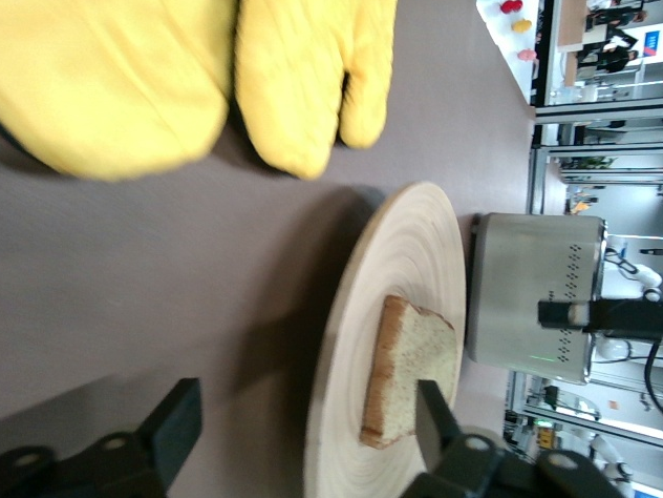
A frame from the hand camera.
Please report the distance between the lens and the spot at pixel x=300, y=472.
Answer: 262 mm
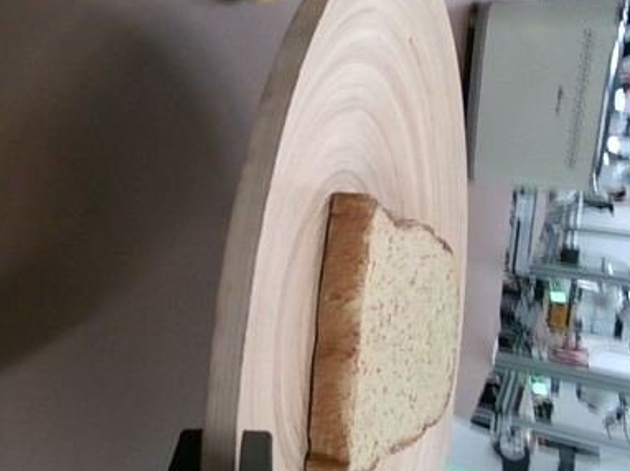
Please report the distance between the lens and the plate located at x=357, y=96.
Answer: 257 mm
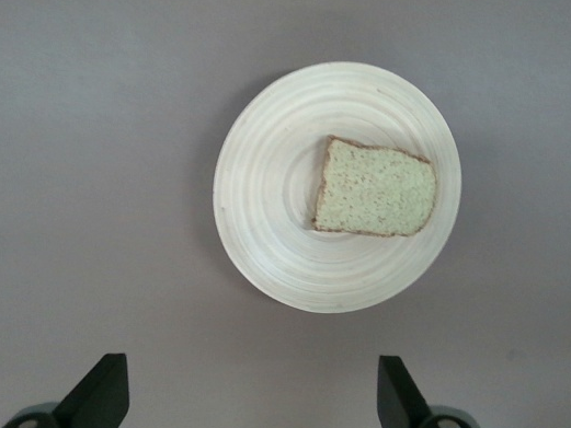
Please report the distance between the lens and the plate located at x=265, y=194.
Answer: 519 mm
